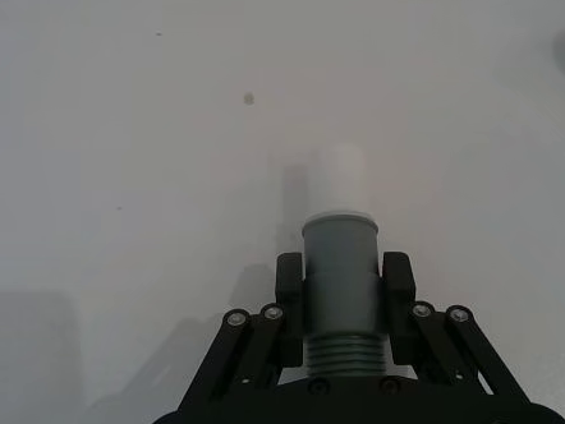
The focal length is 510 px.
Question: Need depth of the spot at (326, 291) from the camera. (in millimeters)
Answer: About 154 mm

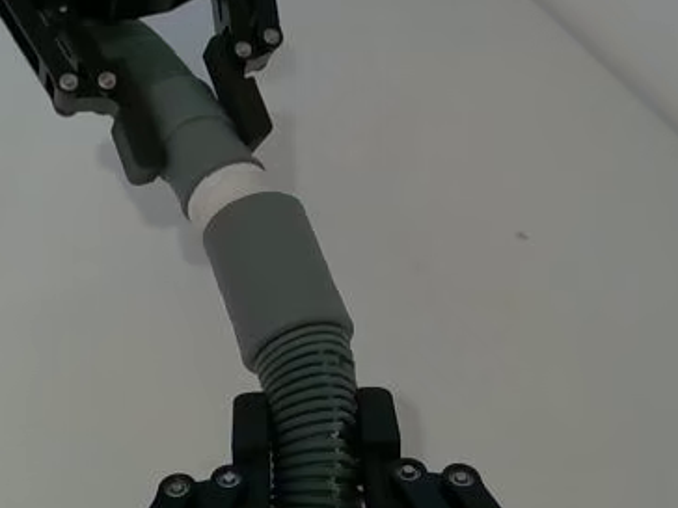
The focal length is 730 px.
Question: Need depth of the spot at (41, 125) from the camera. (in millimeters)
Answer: About 334 mm

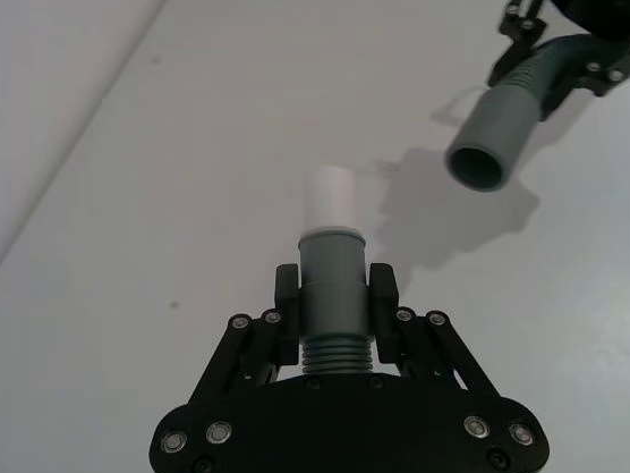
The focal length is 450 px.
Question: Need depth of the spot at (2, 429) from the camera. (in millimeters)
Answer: About 279 mm

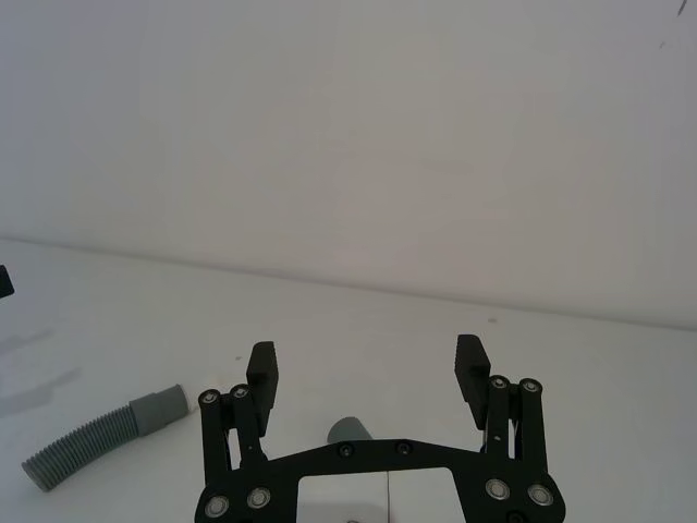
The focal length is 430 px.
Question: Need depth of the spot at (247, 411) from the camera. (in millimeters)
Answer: About 133 mm

